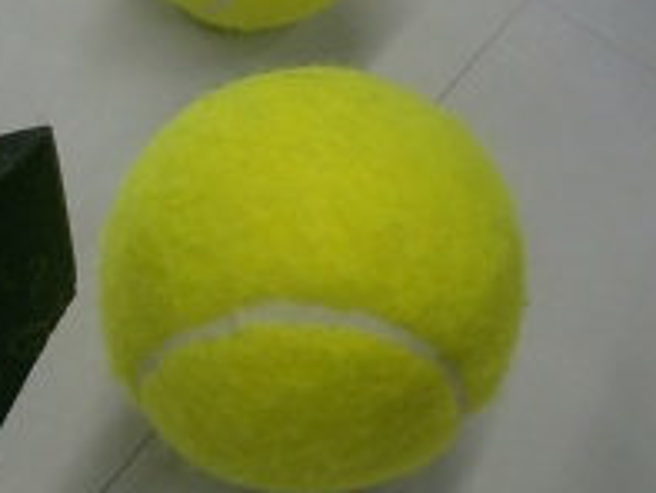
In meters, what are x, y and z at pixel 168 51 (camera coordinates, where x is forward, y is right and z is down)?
(0.176, -0.039, -0.048)

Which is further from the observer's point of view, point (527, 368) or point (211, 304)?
point (527, 368)

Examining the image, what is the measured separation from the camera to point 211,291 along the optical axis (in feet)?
0.289

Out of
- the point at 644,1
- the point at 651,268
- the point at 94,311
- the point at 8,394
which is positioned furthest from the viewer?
the point at 644,1

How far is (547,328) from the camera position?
16.0cm

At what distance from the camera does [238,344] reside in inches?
3.46

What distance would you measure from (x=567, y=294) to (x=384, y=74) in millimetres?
71

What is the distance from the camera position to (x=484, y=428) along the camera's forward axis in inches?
5.76

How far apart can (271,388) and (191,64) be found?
10.9cm

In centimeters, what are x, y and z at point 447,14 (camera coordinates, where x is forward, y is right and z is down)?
(19.9, 3.4, -6.5)

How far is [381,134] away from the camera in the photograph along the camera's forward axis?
0.093 meters

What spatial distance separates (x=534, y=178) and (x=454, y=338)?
98 mm

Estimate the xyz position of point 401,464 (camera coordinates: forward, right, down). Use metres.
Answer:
(0.100, 0.010, 0.030)

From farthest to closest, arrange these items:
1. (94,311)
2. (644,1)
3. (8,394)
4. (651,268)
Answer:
(644,1), (651,268), (94,311), (8,394)

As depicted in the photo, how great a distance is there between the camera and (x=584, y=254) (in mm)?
171

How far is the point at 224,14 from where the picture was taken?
160 millimetres

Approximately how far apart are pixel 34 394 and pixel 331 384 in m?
0.071

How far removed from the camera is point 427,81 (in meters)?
0.187

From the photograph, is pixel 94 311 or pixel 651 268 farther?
pixel 651 268

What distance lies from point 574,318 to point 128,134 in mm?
108

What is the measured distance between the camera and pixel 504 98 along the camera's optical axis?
0.189 m

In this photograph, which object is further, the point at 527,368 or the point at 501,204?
the point at 527,368

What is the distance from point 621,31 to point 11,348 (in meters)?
0.192
